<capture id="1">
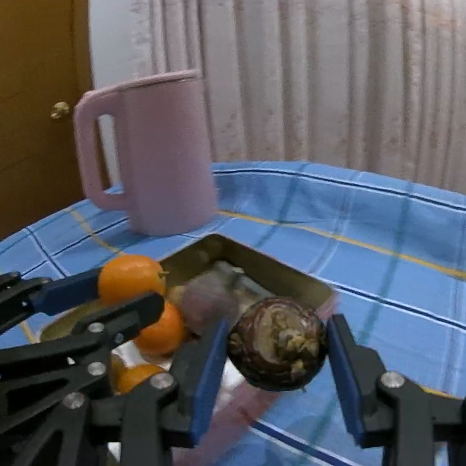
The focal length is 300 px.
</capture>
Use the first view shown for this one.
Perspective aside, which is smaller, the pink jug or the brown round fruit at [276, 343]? brown round fruit
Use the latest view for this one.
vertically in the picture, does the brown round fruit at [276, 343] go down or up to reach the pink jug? up
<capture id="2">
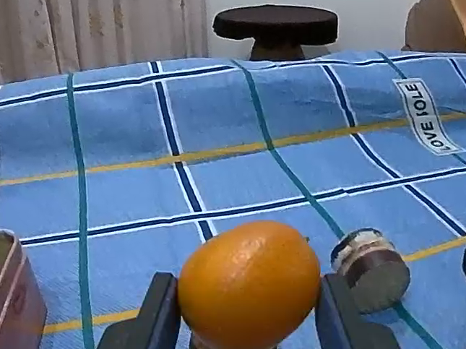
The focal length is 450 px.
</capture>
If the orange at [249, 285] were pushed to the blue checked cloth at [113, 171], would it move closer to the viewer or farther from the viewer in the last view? farther
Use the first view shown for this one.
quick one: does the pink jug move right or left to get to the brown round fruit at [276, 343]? right
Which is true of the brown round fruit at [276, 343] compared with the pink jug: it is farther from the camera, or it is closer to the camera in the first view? closer
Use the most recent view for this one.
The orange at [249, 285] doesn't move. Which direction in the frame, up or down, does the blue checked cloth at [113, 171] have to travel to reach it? down
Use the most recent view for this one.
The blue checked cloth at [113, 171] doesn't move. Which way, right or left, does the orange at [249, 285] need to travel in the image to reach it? left
